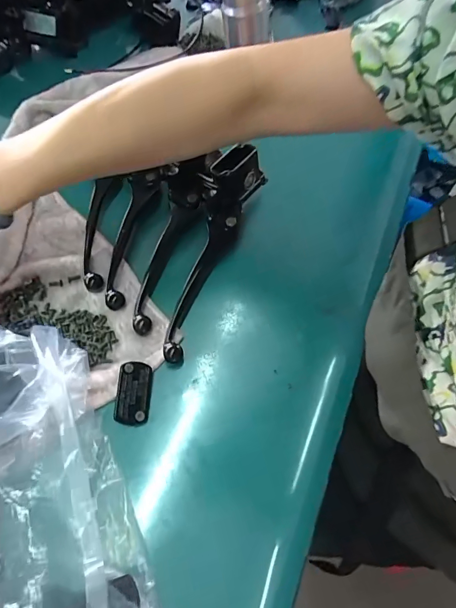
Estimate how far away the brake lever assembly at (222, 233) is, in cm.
38.6
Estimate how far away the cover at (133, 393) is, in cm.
33.0
